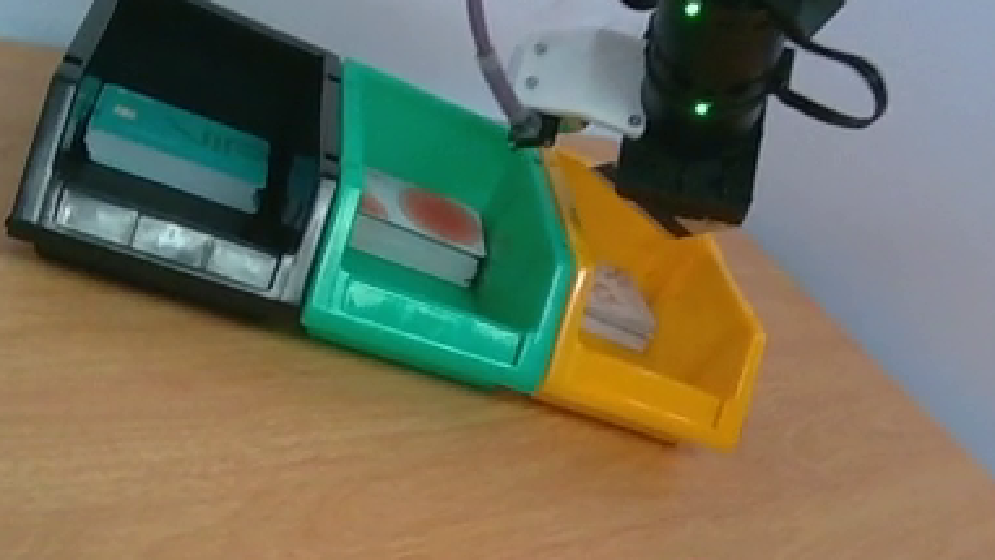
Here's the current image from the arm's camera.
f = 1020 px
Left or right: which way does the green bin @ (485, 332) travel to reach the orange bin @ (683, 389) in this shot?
right
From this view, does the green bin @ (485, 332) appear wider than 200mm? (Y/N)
N
